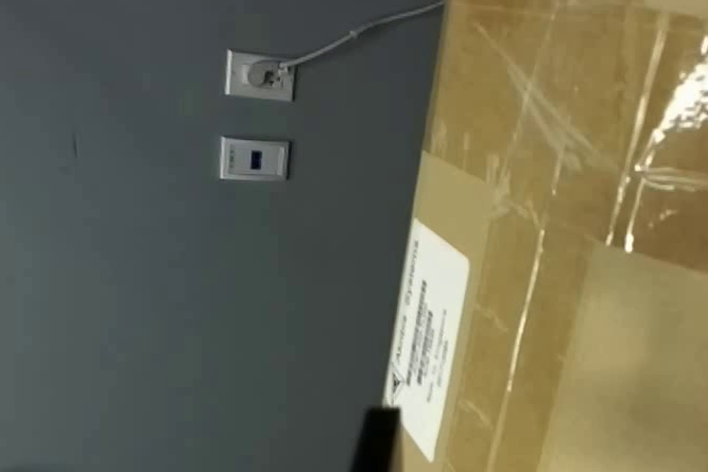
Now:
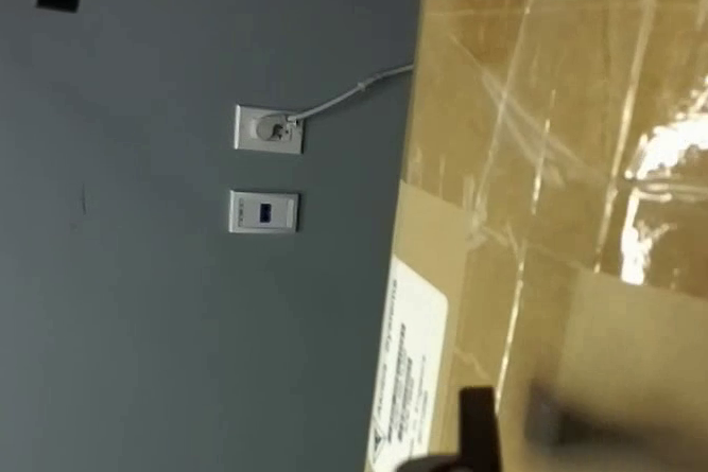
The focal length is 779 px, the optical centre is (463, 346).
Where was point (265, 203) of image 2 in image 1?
[256, 150]
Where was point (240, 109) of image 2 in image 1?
[232, 55]
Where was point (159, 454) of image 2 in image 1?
[151, 398]
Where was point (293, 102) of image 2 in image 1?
[285, 49]
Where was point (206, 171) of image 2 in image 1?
[195, 119]
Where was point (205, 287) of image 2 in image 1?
[196, 234]
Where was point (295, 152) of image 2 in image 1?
[286, 99]
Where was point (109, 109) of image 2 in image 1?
[101, 52]
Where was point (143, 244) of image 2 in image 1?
[135, 189]
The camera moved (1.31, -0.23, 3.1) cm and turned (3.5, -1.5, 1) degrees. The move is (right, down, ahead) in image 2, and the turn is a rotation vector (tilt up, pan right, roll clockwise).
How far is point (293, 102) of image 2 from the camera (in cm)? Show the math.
In image 1: (285, 49)
Lens distortion: small
With the camera's turn undone = (285, 49) rotated by (-3.5, 1.5, -1) degrees = (305, 107)
Parallax in x = 305 - 293 = 12 px
Pixels from centre = 305 - 463 = -158 px
Depth = (focal length * move right - pixels from centre * move ahead) / parallax = (779 * 1.31 - (-158) * 3.1) / 12 = (1020.49 - (-489.8)) / 12 = 1510.29 / 12 = 125.9 cm
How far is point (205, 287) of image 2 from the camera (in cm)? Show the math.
In image 1: (196, 234)
Lens distortion: small
With the camera's turn undone = (196, 234) rotated by (-3.5, 1.5, -1) degrees = (219, 287)
Parallax in x = 219 - 205 = 14 px
Pixels from centre = 219 - 463 = -244 px
Depth = (focal length * move right - pixels from centre * move ahead) / parallax = (779 * 1.31 - (-244) * 3.1) / 14 = (1020.49 - (-756.4)) / 14 = 1776.89 / 14 = 126.9 cm
